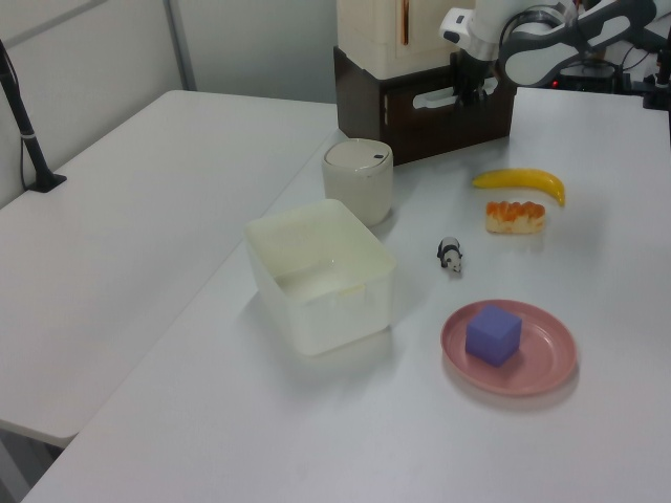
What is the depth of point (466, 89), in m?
1.328
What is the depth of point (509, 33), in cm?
116.0
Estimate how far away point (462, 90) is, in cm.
132.7
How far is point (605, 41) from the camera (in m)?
0.993
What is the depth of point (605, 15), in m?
0.964
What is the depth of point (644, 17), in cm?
94.6
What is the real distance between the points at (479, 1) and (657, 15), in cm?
30.0
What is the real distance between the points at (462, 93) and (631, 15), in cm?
42.9
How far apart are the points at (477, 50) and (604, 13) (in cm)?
27.3
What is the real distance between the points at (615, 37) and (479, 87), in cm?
33.8
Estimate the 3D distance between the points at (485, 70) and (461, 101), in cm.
11.9
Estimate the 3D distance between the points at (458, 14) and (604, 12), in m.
0.318
